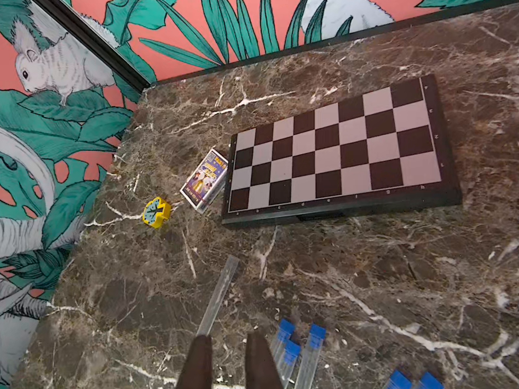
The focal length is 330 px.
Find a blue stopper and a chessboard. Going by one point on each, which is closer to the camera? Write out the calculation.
Blue stopper: at (431, 387), depth ≈ 27.4 cm
Chessboard: at (360, 156), depth ≈ 38.2 cm
Compare the depths: 27.4 < 38.2
Closer to the camera: blue stopper
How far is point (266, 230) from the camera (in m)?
0.446
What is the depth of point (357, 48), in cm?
49.1
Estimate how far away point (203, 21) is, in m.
0.630
